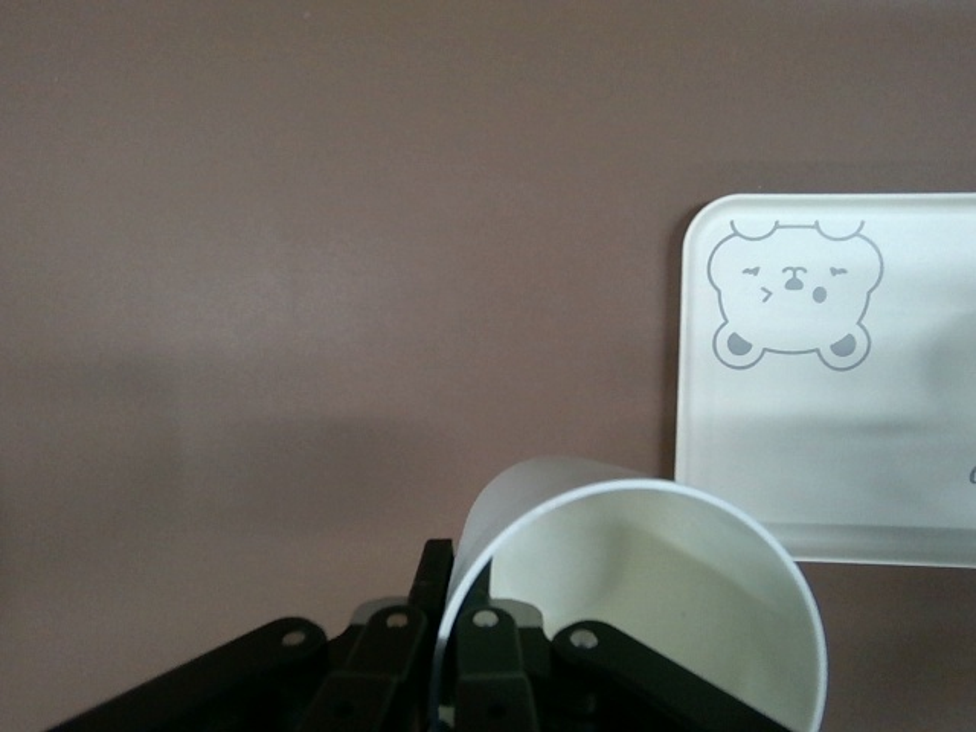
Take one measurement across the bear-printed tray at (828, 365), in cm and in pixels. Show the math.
True size ≈ 22.2 cm
Edges: (825, 195), (825, 560)
Apparent size = 560 - 195 = 365 px
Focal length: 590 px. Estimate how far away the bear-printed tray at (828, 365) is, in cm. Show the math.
Distance from the camera = focal length × true size / apparent size = 590 × 22.2 / 365 = 35.9 cm
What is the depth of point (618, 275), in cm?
36.7
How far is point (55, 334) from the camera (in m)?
0.40
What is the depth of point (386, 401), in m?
0.39
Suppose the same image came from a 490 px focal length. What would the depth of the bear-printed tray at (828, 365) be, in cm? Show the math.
Distance from the camera = focal length × true size / apparent size = 490 × 22.2 / 365 = 29.8 cm
